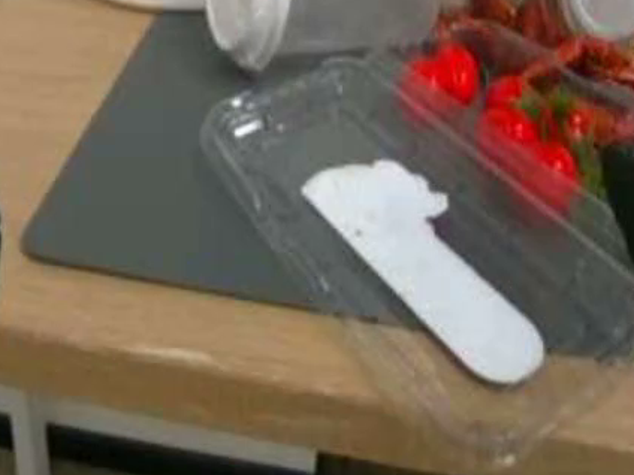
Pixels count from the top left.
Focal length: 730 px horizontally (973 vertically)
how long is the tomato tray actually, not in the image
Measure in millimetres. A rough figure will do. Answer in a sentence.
Tip to tip, the tomato tray measures about 190 mm.
